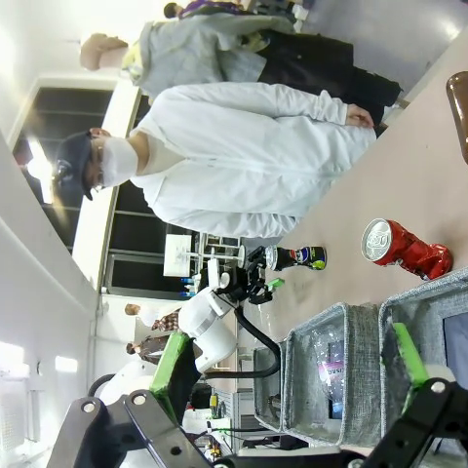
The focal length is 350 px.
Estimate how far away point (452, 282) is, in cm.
32.9
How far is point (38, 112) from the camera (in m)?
4.50
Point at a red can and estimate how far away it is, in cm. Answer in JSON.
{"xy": [389, 244], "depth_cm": 38.4}
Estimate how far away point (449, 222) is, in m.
0.44
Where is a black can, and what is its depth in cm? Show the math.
Location: (279, 257)
Edge pixels: (266, 258), (326, 258)
Apparent span = 326 - 266 = 60 px
Real span ~ 13.6 cm
Depth = focal length * real span / apparent span = 350 * 13.6 / 60 = 79.3 cm
